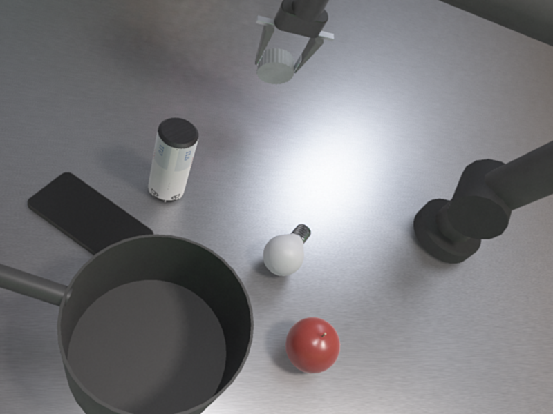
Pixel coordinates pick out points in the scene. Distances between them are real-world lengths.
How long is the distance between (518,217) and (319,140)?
42.3 cm

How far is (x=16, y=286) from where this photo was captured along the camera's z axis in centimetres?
47.6

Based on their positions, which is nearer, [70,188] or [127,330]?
[127,330]

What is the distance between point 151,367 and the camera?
58.4 cm

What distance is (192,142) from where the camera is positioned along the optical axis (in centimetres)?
62.9

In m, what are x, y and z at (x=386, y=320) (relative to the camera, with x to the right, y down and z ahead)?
(0.165, 0.170, 0.728)

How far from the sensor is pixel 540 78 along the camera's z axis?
50.94 inches

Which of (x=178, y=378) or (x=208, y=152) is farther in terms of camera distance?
(x=208, y=152)

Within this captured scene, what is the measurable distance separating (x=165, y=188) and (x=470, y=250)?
50.7 cm

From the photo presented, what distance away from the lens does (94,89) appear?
0.80 m

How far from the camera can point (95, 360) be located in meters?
0.57

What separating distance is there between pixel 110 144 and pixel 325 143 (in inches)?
14.92

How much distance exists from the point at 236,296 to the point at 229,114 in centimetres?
39.8

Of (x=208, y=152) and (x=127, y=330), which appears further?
(x=208, y=152)

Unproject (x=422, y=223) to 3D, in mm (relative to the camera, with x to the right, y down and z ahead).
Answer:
(246, 29, 821)

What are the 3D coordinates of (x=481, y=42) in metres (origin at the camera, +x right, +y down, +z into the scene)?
(0.549, -0.442, 1.302)

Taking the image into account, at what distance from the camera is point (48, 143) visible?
71.7 centimetres

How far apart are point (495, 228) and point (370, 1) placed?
760mm

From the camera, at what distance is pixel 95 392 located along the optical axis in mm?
551

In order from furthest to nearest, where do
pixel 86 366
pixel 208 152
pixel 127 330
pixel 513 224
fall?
pixel 513 224 > pixel 208 152 > pixel 127 330 > pixel 86 366

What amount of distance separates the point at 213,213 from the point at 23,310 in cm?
28.5

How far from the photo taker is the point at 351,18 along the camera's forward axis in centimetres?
116.6

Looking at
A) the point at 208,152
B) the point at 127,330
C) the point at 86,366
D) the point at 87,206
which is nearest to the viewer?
the point at 86,366
